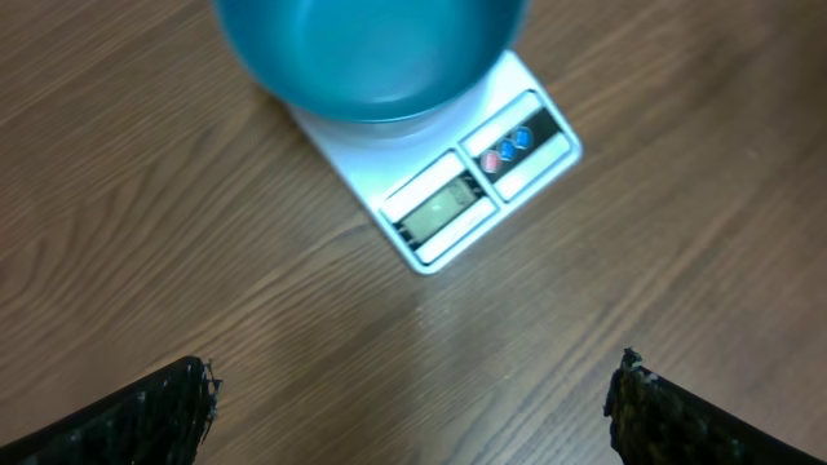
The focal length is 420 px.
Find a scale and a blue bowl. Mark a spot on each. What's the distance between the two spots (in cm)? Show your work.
Scale: at (441, 169), depth ≈ 29.5 cm
Blue bowl: at (366, 60), depth ≈ 28.0 cm
Difference in the image plane ≈ 8.8 cm
Depth difference = 29.5 − 28.0 = 1.5 cm
Straight-line distance = √(difference in the image plane² + depth difference²) = √(8.8² + 1.5²) = 8.9 cm
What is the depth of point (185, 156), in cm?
31.1
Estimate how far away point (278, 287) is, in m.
0.30
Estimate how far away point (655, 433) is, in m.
0.08
